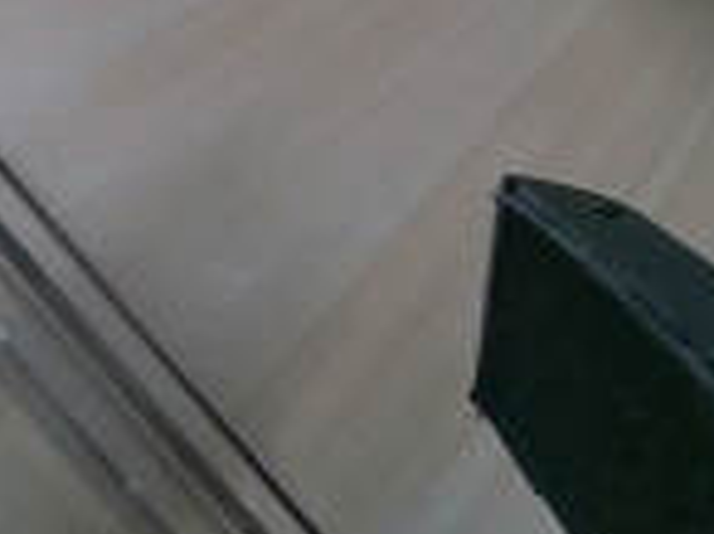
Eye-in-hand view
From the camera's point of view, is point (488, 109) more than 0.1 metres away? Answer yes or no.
Yes.
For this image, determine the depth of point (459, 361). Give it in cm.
14.3 centimetres.
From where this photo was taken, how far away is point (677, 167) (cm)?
17.8 centimetres.
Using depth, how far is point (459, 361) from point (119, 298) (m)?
0.046 metres.
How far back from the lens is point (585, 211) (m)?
0.099 metres.
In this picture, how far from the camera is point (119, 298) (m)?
0.120 metres.
